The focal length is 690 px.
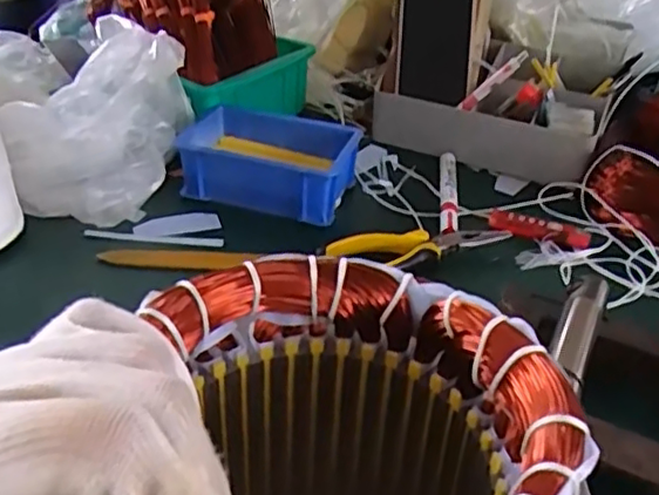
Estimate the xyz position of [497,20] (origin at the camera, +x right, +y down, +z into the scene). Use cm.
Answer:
(17.4, -23.5, 71.4)

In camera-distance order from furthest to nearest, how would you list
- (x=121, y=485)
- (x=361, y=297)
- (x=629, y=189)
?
(x=629, y=189), (x=361, y=297), (x=121, y=485)

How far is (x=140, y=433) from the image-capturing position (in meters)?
0.13

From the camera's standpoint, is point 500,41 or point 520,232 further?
point 500,41

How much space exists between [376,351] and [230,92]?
1.545 ft

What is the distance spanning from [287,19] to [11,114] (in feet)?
1.16

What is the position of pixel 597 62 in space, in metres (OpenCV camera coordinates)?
(0.264, -0.182, 0.681)

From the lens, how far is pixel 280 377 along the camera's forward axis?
254 mm

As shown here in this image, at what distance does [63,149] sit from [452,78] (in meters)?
0.37

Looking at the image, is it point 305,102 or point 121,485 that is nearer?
point 121,485

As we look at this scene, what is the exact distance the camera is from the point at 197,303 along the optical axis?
0.22 metres

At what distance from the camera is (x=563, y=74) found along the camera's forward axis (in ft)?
2.27

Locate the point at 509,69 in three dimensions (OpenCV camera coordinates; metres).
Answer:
(0.165, -0.163, 0.634)

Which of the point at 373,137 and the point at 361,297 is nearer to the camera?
the point at 361,297

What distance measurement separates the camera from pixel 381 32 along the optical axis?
815mm

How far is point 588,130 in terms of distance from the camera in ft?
2.04

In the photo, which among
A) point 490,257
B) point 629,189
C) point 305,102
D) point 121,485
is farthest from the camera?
point 305,102

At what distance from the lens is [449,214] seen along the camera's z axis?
586 mm

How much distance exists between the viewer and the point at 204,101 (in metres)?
0.65

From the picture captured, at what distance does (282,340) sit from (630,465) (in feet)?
0.71

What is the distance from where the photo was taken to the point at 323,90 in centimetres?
79.4

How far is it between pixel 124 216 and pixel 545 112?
1.284ft

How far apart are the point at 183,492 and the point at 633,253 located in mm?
524
